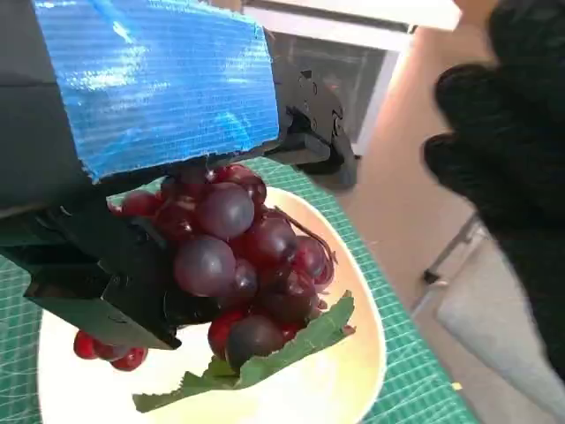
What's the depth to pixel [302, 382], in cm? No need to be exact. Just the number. 27
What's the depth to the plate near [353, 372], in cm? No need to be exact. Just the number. 25
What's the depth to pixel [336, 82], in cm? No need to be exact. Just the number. 151
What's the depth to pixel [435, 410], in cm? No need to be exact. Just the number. 26
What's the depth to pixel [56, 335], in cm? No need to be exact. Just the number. 23
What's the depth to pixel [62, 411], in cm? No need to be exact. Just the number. 20
